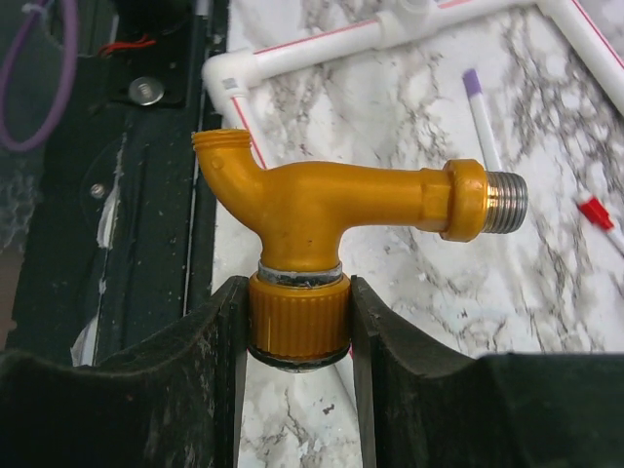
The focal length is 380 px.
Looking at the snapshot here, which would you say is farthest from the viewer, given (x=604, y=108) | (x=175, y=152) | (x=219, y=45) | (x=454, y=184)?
(x=604, y=108)

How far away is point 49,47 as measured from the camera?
350mm

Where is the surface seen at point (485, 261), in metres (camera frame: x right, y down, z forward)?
(0.150, 0.022, 0.336)

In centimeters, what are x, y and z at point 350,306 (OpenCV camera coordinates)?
(1.2, 2.3, 12.6)

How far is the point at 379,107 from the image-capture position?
371 millimetres

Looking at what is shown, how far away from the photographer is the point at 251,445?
0.28m

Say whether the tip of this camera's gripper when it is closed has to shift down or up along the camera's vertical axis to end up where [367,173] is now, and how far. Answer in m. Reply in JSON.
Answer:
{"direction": "up", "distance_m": 0.040}

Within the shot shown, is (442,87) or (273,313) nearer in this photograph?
(273,313)

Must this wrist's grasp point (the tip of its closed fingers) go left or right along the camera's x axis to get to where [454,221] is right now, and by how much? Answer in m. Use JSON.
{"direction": "right", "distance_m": 0.049}

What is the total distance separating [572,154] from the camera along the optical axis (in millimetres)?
379

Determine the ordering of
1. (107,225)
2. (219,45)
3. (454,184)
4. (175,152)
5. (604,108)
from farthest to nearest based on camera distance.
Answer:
(604,108) → (219,45) → (175,152) → (107,225) → (454,184)

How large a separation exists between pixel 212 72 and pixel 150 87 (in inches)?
2.56

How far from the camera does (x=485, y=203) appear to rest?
4.51 inches

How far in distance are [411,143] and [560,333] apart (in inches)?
8.34

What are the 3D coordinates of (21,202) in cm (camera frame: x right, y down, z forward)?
(-23.9, -2.8, 30.8)

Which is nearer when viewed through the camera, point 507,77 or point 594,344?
point 594,344

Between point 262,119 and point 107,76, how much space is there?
0.483ft

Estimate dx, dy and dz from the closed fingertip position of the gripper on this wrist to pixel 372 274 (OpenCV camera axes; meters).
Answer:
(0.055, 0.012, 0.173)

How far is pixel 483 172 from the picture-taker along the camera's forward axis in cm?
11.8

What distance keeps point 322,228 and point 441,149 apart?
281 mm

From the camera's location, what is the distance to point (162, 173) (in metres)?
0.33

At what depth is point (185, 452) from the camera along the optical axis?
2.79 inches

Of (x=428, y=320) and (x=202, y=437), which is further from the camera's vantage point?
(x=428, y=320)

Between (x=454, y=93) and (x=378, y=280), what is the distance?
212 mm

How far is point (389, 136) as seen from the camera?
1.190 ft

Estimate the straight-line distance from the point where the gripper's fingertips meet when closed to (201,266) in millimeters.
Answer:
184

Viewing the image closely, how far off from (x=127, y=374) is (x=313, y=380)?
0.846 feet
